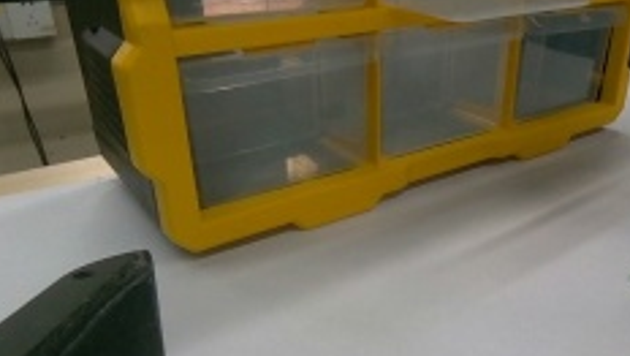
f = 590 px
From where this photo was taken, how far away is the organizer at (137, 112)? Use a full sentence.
The organizer at (137, 112) has a depth from the camera of 11.2 inches.
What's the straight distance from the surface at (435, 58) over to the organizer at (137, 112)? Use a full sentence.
The estimated distance from the organizer at (137, 112) to the surface at (435, 58) is 7.5 inches.
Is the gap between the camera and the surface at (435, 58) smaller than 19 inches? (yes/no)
Yes
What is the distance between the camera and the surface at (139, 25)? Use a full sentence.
The camera is separated from the surface at (139, 25) by 10.7 inches.
